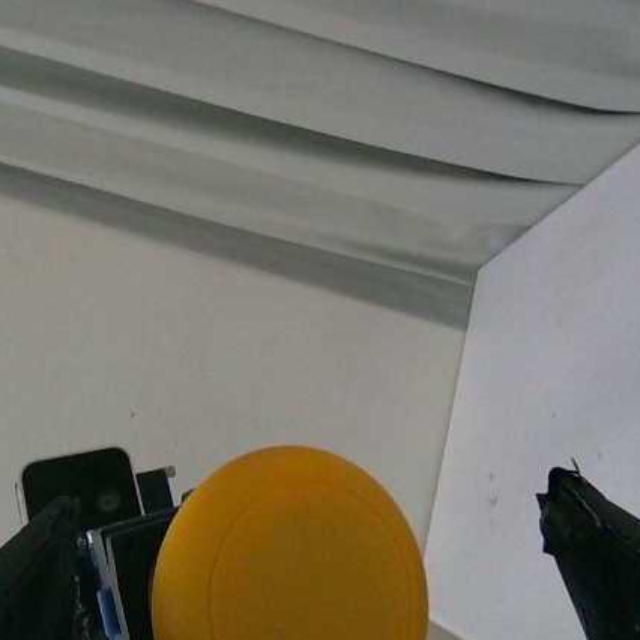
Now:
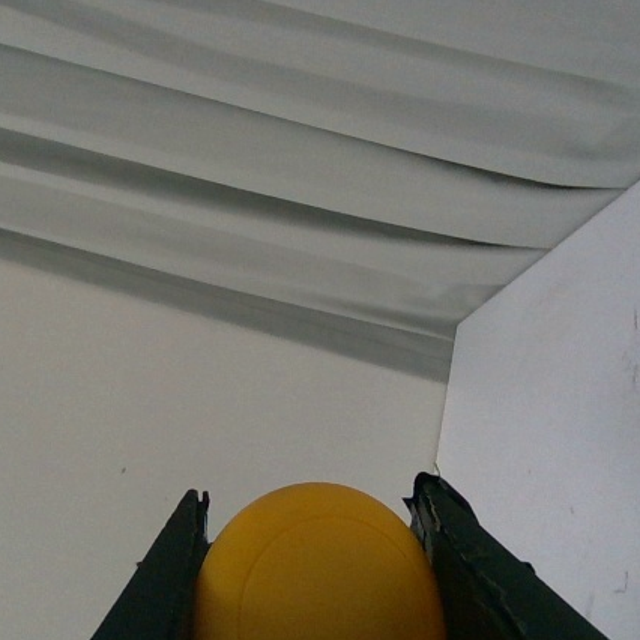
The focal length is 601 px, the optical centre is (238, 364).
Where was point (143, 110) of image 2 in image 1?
[151, 23]
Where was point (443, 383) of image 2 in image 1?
[462, 330]
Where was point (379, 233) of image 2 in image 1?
[401, 166]
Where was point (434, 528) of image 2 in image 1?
on the gripper
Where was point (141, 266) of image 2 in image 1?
[150, 205]
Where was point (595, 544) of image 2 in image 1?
[623, 490]
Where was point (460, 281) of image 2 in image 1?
[485, 221]
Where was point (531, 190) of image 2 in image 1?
[569, 115]
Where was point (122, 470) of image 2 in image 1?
[130, 416]
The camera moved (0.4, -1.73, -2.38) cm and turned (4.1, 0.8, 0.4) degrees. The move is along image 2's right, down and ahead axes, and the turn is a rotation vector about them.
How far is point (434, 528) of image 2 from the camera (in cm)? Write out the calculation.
Same point in image 1: it moves with the camera, so can't triangulate
Depth by eye ≈ 8.7 cm
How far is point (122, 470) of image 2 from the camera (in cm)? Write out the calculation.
Same point in image 1: (130, 416)
Lens distortion: small
With the camera's turn undone = (130, 416) rotated by (-4.1, -0.8, -0.4) degrees = (121, 461)
Parallax in y = 461 − 470 = -9 px, too small to triangulate
Depth by eye ≈ 78.9 cm
